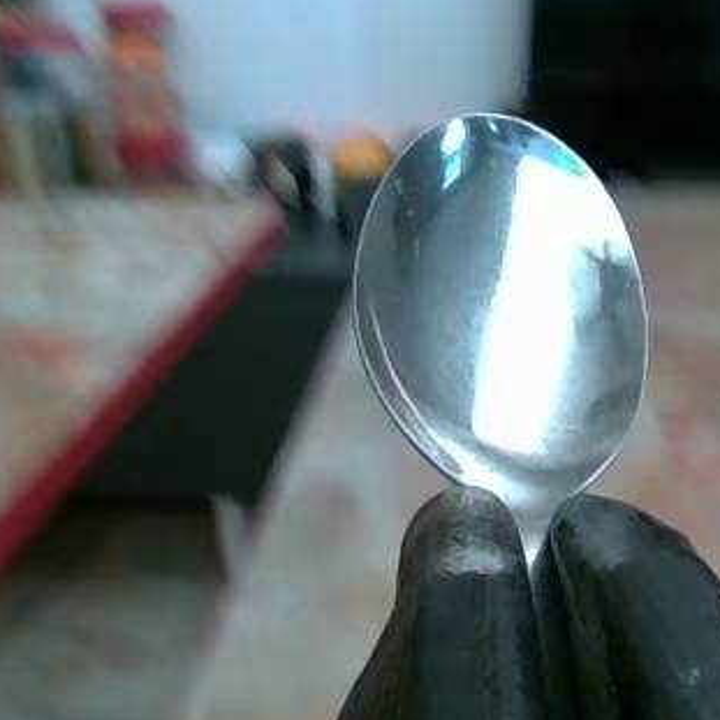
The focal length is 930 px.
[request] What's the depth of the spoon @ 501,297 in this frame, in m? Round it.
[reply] 0.12 metres.
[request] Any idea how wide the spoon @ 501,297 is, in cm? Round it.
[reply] 5 centimetres.
